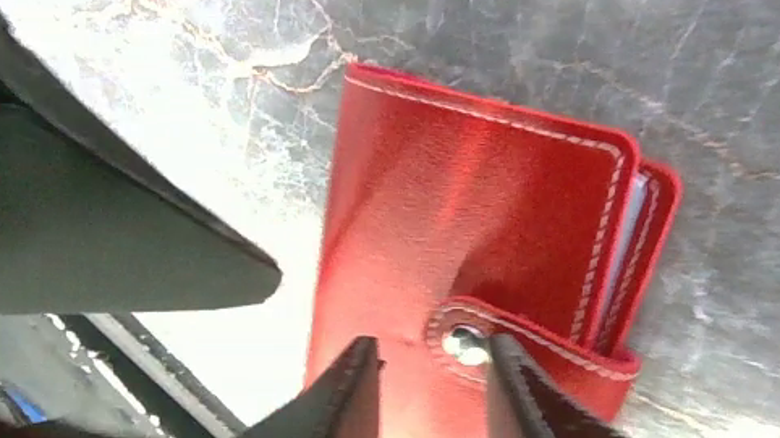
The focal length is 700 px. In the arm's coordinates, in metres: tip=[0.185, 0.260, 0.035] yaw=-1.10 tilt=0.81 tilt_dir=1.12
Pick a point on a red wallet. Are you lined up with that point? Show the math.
Red wallet: at (500, 206)
Where the gripper would land if lowered vertically: (458, 334)
Offset right in the picture ≈ 0.010 m
Offset up in the picture ≈ 0.030 m
Picture right, in the arm's axes = (cos(yaw), sin(yaw)) = (cos(-1.10), sin(-1.10)) = (0.454, -0.891)
Picture up, in the arm's axes = (-sin(yaw), cos(yaw)) = (0.891, 0.454)
Move = offset right × picture right + offset up × picture up = 0.010 × (0.454, -0.891) + 0.030 × (0.891, 0.454) = (0.031, 0.005) m
Goal = tip + move = (0.185, 0.260) + (0.031, 0.005) = (0.216, 0.265) m
Distance to move = √(0.031² + 0.005²) = 0.031 m
Lined up (within 0.02 m)? 0.031 ≥ 0.02, so no
